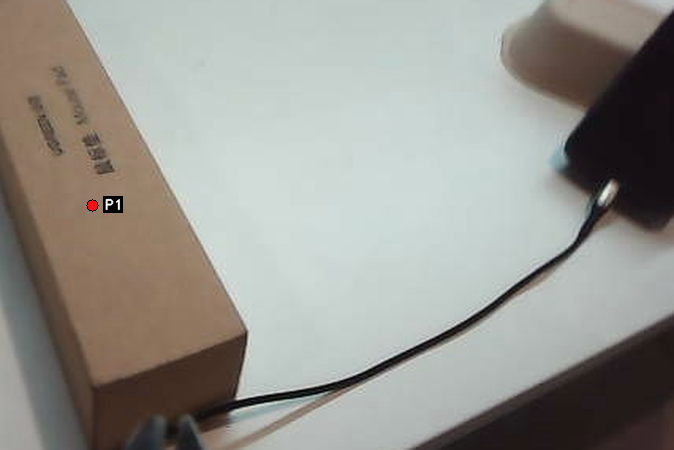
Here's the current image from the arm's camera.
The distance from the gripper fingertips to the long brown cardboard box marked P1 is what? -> That's about 24.3 cm.
